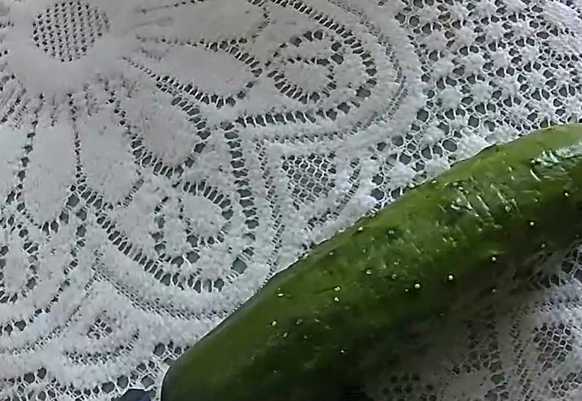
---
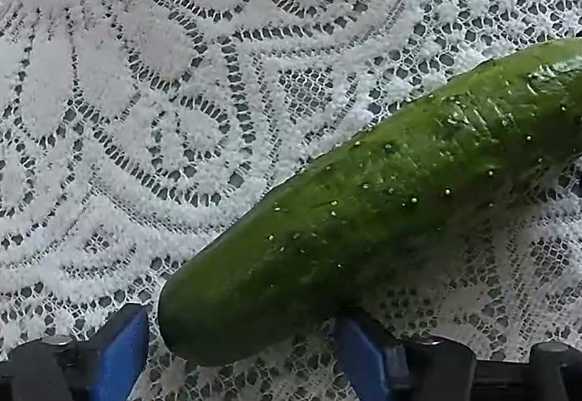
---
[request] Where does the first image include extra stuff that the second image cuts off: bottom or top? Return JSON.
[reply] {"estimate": "top"}
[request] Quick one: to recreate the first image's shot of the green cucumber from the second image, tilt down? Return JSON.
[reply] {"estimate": "no"}
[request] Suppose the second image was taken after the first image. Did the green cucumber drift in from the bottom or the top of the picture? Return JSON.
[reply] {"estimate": "the bottom"}
